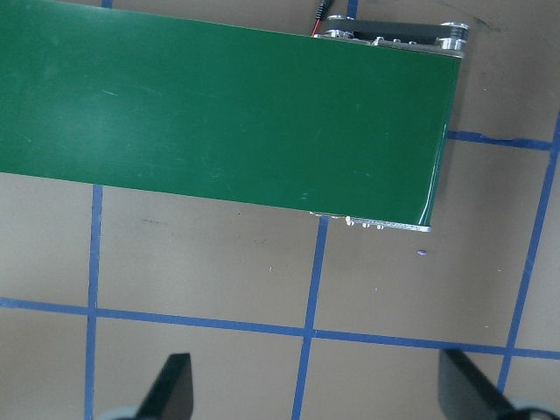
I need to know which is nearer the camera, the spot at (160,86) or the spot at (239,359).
The spot at (160,86)
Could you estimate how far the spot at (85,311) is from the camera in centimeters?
45.7 centimeters
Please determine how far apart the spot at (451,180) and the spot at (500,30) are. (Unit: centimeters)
16.0 centimeters
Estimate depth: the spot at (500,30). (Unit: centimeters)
41.4 centimeters
